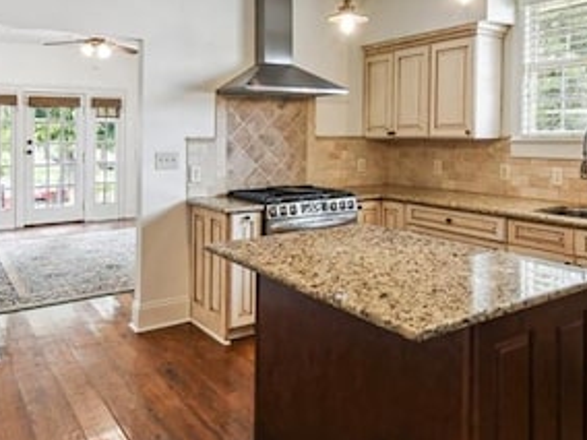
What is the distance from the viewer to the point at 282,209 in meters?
3.88

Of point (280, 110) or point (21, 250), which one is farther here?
point (21, 250)

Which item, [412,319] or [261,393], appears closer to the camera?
[412,319]

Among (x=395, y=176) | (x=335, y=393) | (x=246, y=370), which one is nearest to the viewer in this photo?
(x=335, y=393)

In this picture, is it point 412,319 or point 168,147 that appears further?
point 168,147

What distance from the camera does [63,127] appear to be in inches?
342

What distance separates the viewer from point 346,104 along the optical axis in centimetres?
496

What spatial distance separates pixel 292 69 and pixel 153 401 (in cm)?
256

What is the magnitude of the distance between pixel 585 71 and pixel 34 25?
367cm

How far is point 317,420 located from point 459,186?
2.84 metres

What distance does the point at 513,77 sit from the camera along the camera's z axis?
3976 mm

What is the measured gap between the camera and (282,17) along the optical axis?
4367 mm

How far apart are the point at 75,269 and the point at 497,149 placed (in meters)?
4.24

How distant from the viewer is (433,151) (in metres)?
4.78

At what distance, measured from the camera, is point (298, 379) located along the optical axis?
2.30 m

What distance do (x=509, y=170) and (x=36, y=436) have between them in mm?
3347

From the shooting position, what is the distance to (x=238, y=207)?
382 cm

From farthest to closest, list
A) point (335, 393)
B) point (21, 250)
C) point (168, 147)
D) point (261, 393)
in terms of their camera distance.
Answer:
point (21, 250) → point (168, 147) → point (261, 393) → point (335, 393)

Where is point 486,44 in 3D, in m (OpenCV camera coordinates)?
(1.45, -1.32, 3.93)

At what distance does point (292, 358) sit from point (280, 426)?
334 mm

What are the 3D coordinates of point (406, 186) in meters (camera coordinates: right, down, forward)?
(1.04, -0.32, 5.03)

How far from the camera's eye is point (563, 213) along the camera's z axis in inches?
137

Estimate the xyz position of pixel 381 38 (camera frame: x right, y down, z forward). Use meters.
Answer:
(0.79, -1.62, 4.73)
